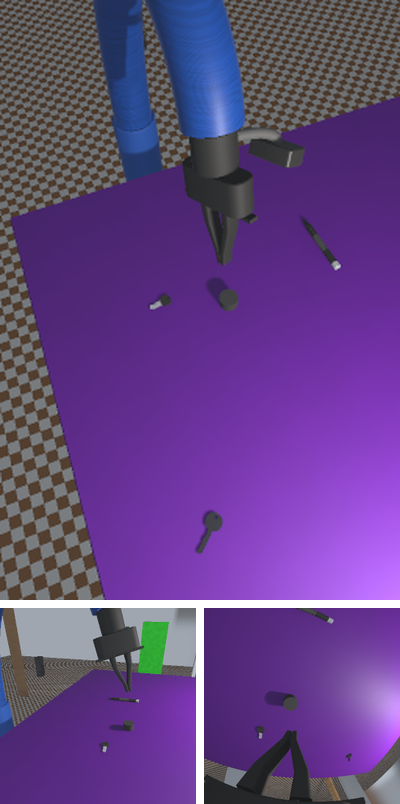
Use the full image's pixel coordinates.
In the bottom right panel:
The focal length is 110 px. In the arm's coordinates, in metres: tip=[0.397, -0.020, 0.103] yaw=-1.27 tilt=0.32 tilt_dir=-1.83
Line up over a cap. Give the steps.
Cap: at (290, 702)
Going straight down, the gripper lands at: (286, 705)
Error right in the picture ~ 0.008 m
Error up in the picture ~ 0.005 m
Picture right, in the arm's axes = (cos(yaw), sin(yaw)) = (cos(-1.27), sin(-1.27)) = (0.296, -0.955)
Picture up, in the arm's axes = (-sin(yaw), cos(yaw)) = (0.955, 0.296)
Move = error right * picture right + error up * picture up = 0.008 * (0.296, -0.955) + 0.005 * (0.955, 0.296) = (0.007, -0.006) m
New position = tip + move = (0.397, -0.020) + (0.007, -0.006) = (0.404, -0.026) m
Distance to move = sqrt(0.007**2 + (-0.006)**2) = 0.009 m
Lined up before the move (within 0.02 m)? 0.009 < 0.02, so yes
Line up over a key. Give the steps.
Key: at (260, 731)
Going straight down, the gripper lands at: (286, 705)
Error right in the picture ~ -0.069 m
Error up in the picture ~ -0.072 m
Picture right, in the arm's axes = (cos(yaw), sin(yaw)) = (cos(-1.27), sin(-1.27)) = (0.296, -0.955)
Picture up, in the arm's axes = (-sin(yaw), cos(yaw)) = (0.955, 0.296)
Move = error right * picture right + error up * picture up = -0.069 * (0.296, -0.955) + (-0.072) * (0.955, 0.296) = (-0.089, 0.045) m
New position = tip + move = (0.397, -0.020) + (-0.089, 0.045) = (0.308, 0.025) m
Distance to move = sqrt((-0.089)**2 + 0.045**2) = 0.100 m
Lined up before the move (within 0.02 m)? 0.100 >= 0.02, so no
